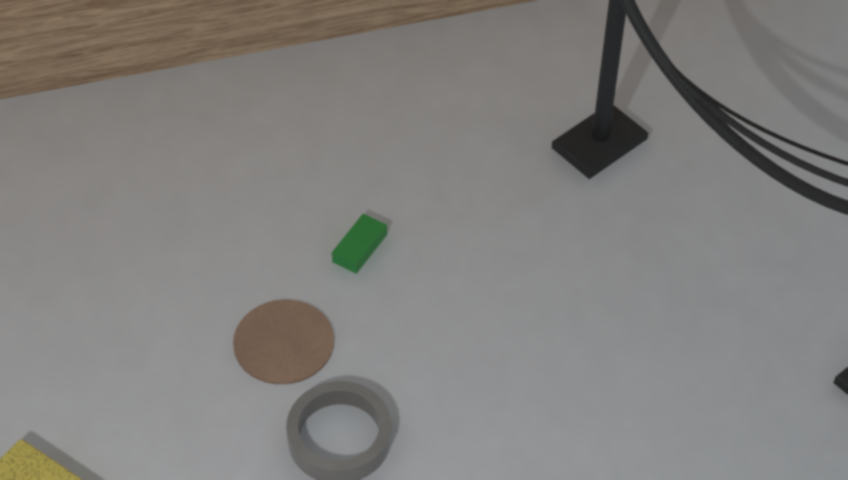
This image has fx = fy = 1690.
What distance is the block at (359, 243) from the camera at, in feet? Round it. 6 feet
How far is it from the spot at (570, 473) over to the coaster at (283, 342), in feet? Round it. 1 foot
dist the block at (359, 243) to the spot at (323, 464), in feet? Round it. 1 foot
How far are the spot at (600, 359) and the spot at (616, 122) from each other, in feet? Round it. 1 foot
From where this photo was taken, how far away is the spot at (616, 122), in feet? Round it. 6 feet
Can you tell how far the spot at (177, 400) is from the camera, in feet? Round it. 5 feet
